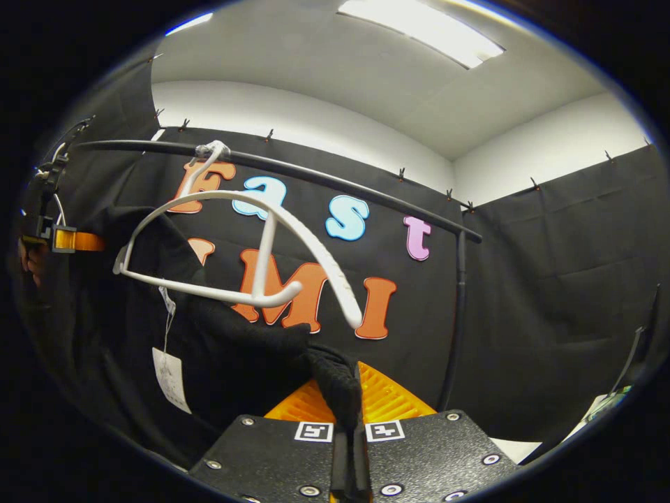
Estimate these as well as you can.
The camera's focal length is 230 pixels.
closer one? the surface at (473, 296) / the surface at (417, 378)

surface at (417, 378)

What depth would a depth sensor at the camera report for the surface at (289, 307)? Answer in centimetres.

82.5

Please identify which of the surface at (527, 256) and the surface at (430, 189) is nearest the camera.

surface at (527, 256)

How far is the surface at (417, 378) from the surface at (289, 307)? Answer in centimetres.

75.4

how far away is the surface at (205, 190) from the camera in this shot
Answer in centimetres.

86.8

